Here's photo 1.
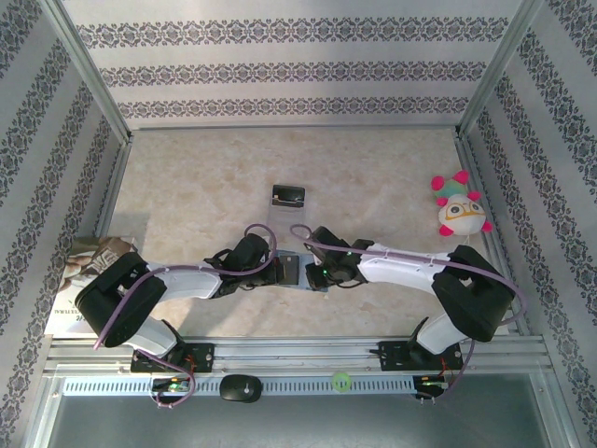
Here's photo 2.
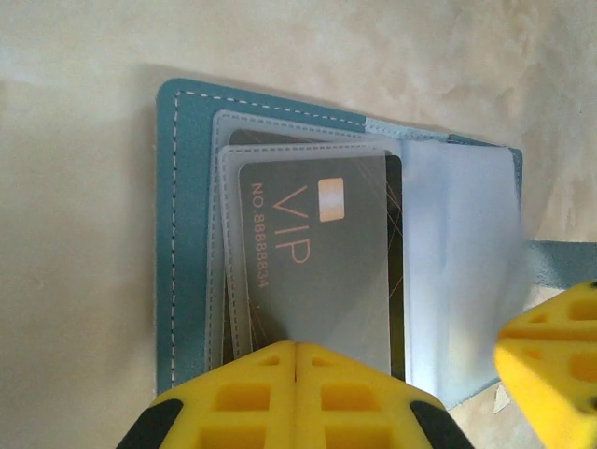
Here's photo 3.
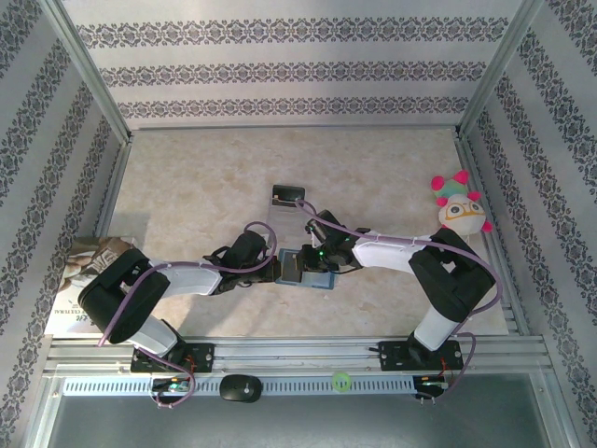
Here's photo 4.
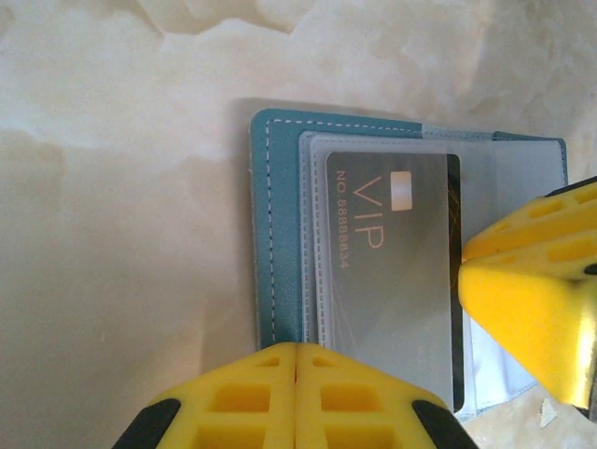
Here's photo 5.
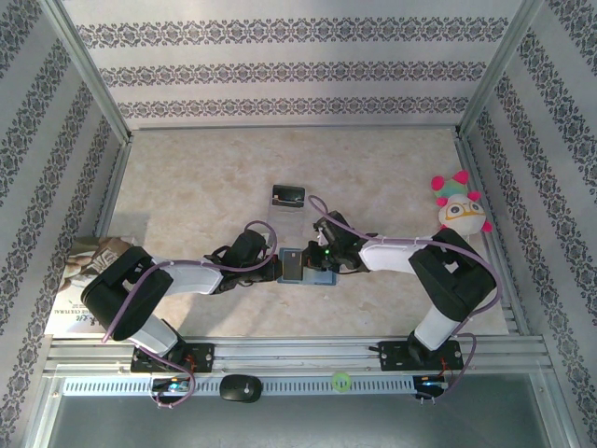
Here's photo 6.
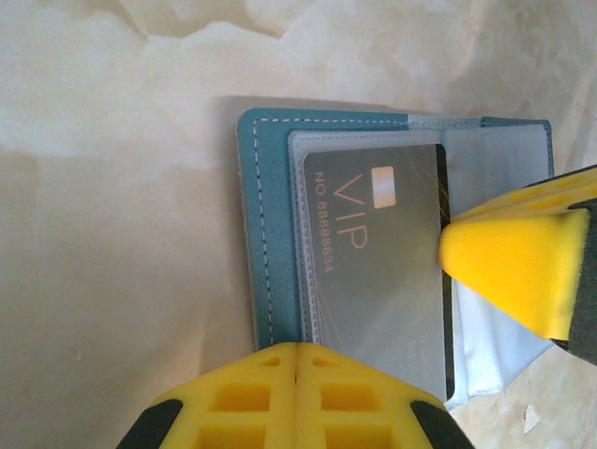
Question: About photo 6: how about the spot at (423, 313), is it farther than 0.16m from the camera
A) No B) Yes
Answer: A)

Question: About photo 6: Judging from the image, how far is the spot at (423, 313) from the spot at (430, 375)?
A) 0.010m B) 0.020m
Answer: B)

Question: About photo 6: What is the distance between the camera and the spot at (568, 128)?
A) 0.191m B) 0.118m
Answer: A)

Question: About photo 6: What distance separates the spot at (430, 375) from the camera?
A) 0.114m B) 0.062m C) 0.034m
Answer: A)

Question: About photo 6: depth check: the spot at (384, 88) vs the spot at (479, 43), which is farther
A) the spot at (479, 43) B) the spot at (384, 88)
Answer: A)

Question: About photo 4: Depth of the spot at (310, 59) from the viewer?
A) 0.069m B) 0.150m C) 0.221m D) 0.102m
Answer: D)

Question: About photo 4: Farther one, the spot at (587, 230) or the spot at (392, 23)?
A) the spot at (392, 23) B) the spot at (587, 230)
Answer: A)

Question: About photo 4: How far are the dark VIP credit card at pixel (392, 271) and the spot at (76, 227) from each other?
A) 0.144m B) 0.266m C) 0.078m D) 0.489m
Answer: C)

